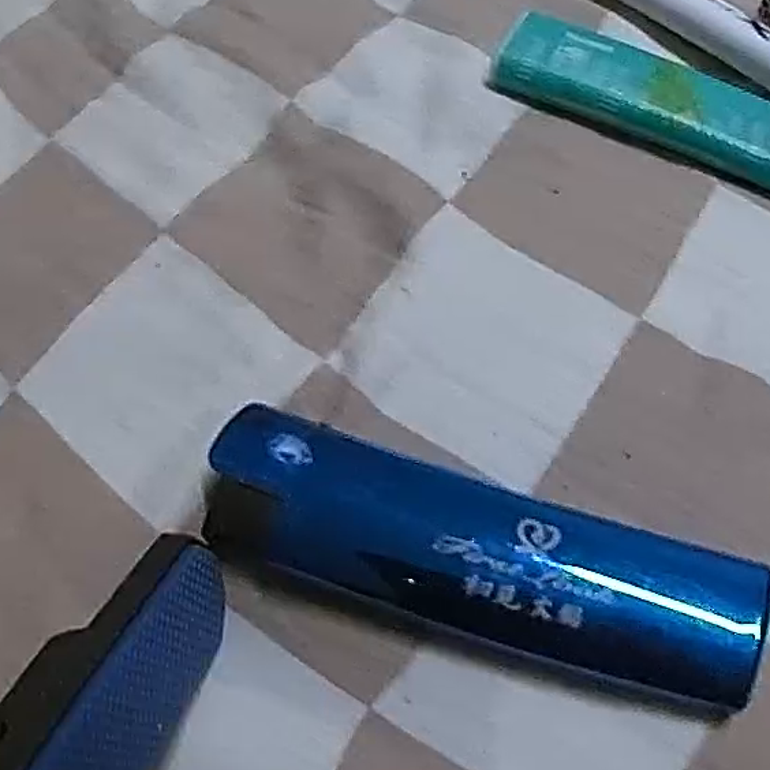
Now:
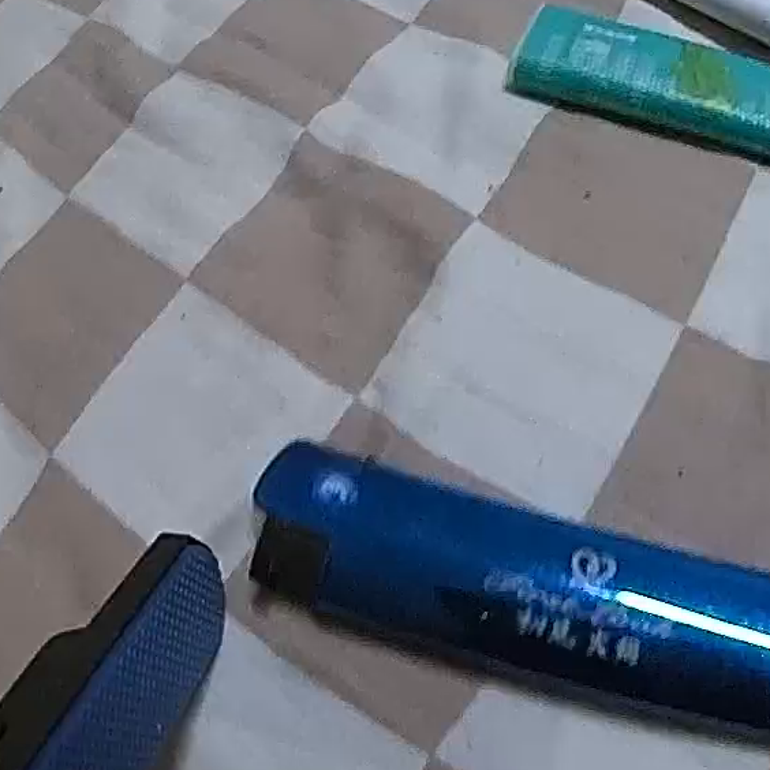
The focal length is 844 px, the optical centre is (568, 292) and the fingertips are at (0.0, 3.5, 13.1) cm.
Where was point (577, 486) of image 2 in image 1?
[527, 460]
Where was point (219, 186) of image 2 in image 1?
[201, 146]
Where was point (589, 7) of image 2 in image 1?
[570, 17]
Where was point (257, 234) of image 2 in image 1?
[235, 194]
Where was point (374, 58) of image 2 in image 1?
[362, 42]
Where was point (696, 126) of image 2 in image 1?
[664, 137]
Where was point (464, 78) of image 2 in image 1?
[446, 70]
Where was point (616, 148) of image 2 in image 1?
[586, 150]
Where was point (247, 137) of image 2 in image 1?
[233, 102]
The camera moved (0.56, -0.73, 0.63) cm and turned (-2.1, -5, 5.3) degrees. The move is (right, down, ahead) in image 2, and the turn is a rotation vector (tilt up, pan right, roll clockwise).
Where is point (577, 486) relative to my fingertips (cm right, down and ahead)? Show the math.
Match in image 1: (527, 460)
Lens distortion: small
With the camera's turn undone = (527, 460) rotated by (2.1, 5, -5.3) degrees = (615, 428)
Parallax in y = 428 - 486 = -58 px
Pixels from centre = 428 - 292 = 136 px
Depth = (focal length · move down - pixels from centre · move ahead) / parallax = (844 · (-0.73) - 136 · 0.63) / (-58) = (-616.12 - 85.68) / (-58) = -701.8 / (-58) = 12.1 cm
Right of the camera = (x - centre x) · depth / focal length = (577 - 568) · 12.1 / 844 = 0.1 cm
Down from the camera = (y - centre y) · depth / focal length = (486 - 292) · 12.1 / 844 = 2.8 cm
From the fingertips = (right, down, depth) - fingertips = (0.1, 2.8, 12.1) - (0.0, 3.5, 13.1) = (0.1, -0.7, -1.0) cm
Between the fingers? yes
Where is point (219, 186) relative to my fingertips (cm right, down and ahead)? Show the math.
Match in image 1: (201, 146)
Lens distortion: too large to triangulate
Depth ≈ 14.1 cm
Right of the camera ≈ -6.3 cm
Down from the camera ≈ -1.9 cm
From the fingertips = (right, down, depth) - fingertips = (-6.3, -1.9, 14.1) - (0.0, 3.5, 13.1) = (-6.3, -5.4, 1.0) cm
Between the fingers? no
